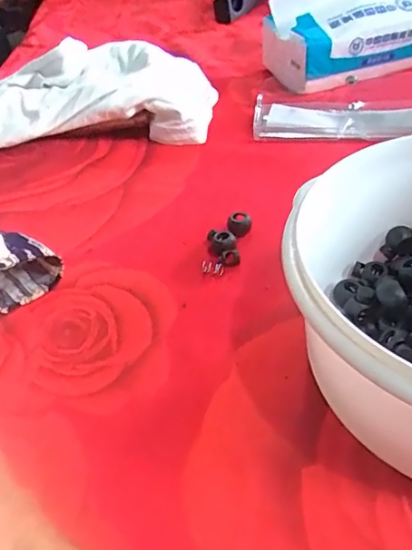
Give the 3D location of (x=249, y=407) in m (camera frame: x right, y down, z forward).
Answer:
(0.020, 0.061, 0.238)

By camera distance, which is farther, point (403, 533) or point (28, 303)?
point (28, 303)

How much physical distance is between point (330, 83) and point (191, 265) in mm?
243

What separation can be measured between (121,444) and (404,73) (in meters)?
0.415

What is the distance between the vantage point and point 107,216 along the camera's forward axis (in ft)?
1.180

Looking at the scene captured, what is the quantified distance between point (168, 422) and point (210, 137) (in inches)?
10.26

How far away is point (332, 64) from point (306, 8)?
0.181 feet

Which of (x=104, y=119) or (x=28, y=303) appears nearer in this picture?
(x=28, y=303)

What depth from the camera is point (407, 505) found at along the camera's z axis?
0.195m

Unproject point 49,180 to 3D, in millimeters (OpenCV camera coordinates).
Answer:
(-122, -74, 395)

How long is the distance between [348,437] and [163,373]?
0.303ft

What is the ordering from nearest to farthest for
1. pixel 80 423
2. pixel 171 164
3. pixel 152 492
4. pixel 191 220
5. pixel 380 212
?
pixel 152 492, pixel 80 423, pixel 380 212, pixel 191 220, pixel 171 164

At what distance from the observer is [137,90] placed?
1.366 feet

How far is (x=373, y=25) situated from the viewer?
16.83 inches

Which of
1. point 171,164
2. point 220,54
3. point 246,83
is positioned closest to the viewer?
point 171,164

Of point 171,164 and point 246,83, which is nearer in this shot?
point 171,164

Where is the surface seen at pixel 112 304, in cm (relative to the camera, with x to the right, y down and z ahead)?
(-5.3, 1.7, 29.5)

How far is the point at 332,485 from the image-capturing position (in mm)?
207

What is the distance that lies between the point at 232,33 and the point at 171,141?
0.264 m

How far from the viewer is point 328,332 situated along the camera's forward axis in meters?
0.172

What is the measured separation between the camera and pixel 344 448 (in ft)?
0.703

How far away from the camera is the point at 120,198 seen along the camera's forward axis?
0.374 meters

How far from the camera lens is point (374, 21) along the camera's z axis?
429 mm
